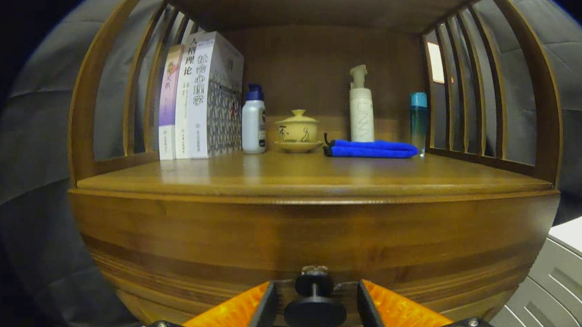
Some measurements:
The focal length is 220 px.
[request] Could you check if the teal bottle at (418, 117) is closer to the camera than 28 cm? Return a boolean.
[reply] False
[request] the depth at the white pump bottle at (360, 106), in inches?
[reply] Roughly 15.0 in
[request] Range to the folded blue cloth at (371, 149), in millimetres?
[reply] Roughly 308 mm
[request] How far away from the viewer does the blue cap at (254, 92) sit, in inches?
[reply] Roughly 14.3 in
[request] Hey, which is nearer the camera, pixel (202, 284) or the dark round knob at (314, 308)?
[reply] The dark round knob at (314, 308)
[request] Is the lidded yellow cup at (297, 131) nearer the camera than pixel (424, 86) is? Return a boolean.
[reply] True
